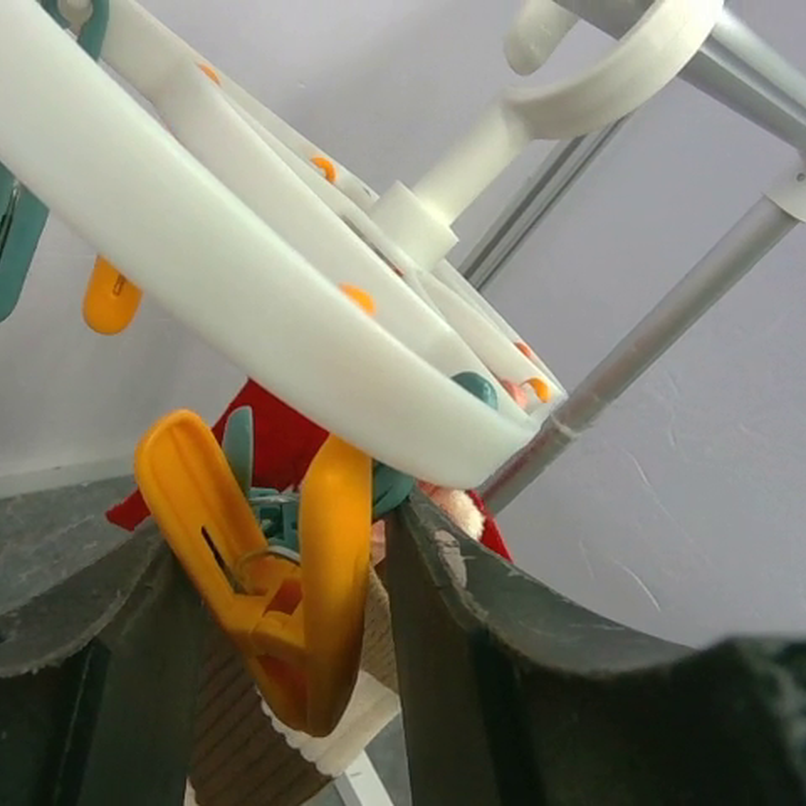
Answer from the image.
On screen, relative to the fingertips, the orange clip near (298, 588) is lower.
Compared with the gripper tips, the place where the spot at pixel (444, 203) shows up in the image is higher.
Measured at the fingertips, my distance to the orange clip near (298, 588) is 4 centimeters.
